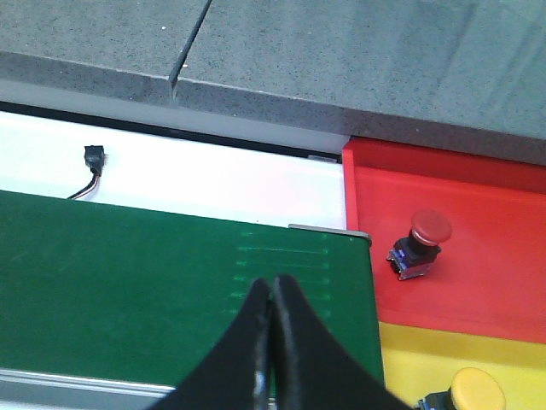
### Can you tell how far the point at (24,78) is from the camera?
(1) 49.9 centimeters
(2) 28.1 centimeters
1

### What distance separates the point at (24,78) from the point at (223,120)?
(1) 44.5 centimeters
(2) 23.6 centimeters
2

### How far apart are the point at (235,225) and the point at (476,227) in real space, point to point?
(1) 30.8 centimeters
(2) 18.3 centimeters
1

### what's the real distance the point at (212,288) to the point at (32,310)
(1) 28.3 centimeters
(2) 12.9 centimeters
2

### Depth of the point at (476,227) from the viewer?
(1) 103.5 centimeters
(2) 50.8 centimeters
2

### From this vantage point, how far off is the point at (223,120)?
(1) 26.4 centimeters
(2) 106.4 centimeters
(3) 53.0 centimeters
3

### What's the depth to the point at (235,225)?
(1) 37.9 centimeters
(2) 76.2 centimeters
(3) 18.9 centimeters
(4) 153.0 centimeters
1

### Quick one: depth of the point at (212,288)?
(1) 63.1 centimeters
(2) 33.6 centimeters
2

